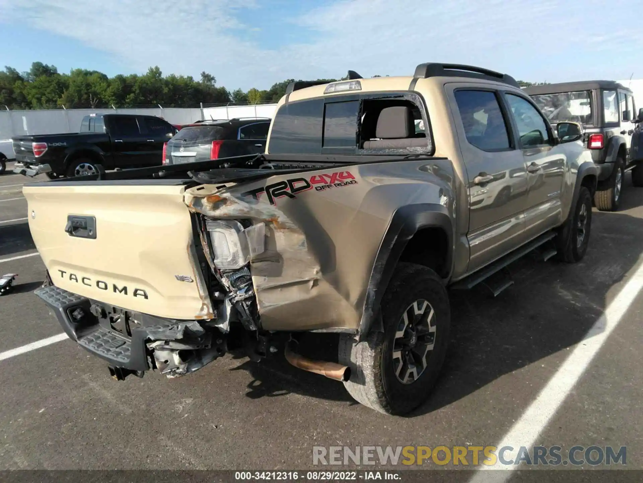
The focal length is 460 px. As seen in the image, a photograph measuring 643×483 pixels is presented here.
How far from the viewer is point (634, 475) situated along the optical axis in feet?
7.50

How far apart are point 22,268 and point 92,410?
3.75 m

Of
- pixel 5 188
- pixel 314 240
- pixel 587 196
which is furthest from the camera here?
pixel 5 188

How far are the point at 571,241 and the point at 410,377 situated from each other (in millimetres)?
3441

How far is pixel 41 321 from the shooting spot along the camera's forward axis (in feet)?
13.9

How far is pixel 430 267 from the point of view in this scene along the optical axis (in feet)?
10.3

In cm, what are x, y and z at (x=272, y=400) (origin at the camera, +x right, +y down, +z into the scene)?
(-32, 103, 298)

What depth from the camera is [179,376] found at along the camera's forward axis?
2238mm

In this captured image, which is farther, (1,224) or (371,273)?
(1,224)

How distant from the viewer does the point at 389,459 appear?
2.46 meters

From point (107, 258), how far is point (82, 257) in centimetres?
25

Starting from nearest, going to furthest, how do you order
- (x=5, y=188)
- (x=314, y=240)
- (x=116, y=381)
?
(x=314, y=240)
(x=116, y=381)
(x=5, y=188)

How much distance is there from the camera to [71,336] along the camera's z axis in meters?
2.72

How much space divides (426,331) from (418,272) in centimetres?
39

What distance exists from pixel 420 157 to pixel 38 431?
9.50ft

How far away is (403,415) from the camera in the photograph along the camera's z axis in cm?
277

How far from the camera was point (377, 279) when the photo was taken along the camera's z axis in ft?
7.80

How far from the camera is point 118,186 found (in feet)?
7.45

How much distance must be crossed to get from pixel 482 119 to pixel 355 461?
2591 mm

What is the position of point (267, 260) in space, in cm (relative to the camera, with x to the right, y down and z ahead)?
(-24, 8, 208)

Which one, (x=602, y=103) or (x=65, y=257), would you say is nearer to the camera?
(x=65, y=257)

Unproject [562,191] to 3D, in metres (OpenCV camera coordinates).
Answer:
(2.45, -0.51, 4.68)

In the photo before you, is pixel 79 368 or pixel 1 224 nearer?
pixel 79 368
